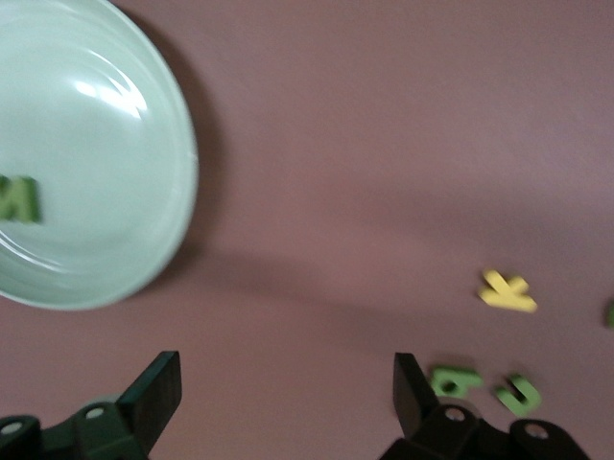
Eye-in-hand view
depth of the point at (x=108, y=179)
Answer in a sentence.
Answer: It's roughly 24.5 cm from the lens.
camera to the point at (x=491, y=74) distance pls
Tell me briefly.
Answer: Estimated at 22.0 cm.
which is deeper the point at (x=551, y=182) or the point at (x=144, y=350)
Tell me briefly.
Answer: The point at (x=144, y=350).
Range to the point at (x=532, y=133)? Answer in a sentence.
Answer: The point at (x=532, y=133) sits about 22.6 cm away.
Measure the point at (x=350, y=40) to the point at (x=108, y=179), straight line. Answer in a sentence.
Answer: I'd say 17.8 cm.
